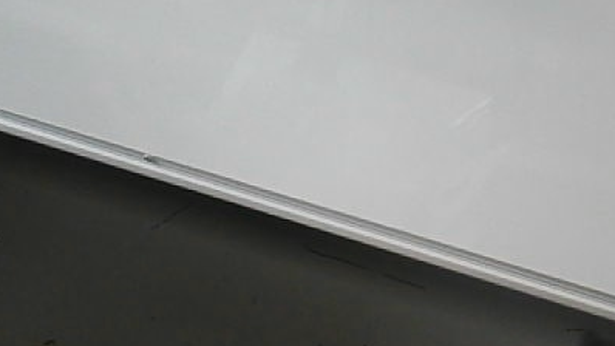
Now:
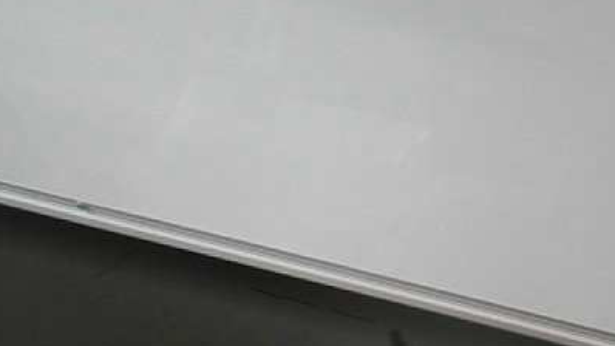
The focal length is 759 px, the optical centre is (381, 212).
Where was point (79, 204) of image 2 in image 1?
[146, 157]
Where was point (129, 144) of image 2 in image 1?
[196, 99]
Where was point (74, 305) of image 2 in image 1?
[132, 254]
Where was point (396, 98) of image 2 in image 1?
[469, 62]
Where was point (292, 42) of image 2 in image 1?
[365, 0]
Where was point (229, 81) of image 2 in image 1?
[299, 38]
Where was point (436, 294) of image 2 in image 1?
[497, 265]
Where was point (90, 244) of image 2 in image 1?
[148, 196]
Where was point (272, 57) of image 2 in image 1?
[344, 16]
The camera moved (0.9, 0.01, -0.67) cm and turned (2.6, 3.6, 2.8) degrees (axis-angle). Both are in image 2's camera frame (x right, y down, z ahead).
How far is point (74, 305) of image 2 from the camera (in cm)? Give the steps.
Match in image 1: (132, 254)
Lens distortion: small
Without the rotation = (132, 254) rotated by (-2.6, -3.6, -2.8) degrees = (80, 304)
Shift in x = 80 - 74 = 6 px, too small to triangulate
Depth by eye: about 117.8 cm
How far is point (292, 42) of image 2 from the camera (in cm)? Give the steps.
Match in image 1: (365, 0)
Lens distortion: small
Without the rotation = (365, 0) rotated by (-2.6, -3.6, -2.8) degrees = (308, 38)
Shift in x = 308 - 292 = 16 px
Pixels from centre = 308 - 381 = -73 px
Depth = (focal length * move right - pixels from centre * move ahead) / shift = (759 * 0.9 - (-73) * (-0.67)) / 16 = (683.1 - 48.91) / 16 = 634.19 / 16 = 39.6 cm
